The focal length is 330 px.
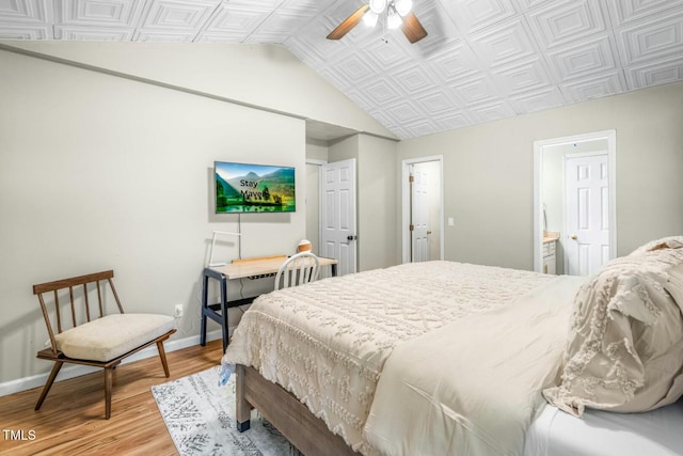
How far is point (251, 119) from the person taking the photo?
348cm

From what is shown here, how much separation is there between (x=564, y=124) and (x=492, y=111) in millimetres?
729

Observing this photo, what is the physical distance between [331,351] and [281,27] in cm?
311

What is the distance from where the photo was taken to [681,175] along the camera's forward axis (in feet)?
9.16

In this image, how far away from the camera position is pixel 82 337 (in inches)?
79.6

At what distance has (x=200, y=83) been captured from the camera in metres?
3.04

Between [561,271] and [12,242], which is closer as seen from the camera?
[12,242]

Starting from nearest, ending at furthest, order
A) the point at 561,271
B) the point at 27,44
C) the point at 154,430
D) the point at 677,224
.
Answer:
the point at 154,430, the point at 27,44, the point at 677,224, the point at 561,271

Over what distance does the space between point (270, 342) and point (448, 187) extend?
3.55 m

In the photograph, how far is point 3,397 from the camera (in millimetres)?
2215

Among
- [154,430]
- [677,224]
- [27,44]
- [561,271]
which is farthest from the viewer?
[561,271]

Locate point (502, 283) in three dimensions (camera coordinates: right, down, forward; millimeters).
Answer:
(992, 343, 2021)

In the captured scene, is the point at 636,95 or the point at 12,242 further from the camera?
the point at 636,95

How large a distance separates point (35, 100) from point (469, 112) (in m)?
4.03

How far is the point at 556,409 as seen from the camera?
2.56 ft

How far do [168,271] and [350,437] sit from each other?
2.48 meters

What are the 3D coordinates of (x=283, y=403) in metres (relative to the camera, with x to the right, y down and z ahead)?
(-0.26, 0.79, 1.49)

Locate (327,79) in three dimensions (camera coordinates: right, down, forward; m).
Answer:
(-0.18, -1.82, 4.01)

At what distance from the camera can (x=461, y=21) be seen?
2803mm

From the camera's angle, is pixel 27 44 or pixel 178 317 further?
pixel 178 317

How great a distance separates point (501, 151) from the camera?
153 inches

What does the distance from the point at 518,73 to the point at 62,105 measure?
3.90 meters

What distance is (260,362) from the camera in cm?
158
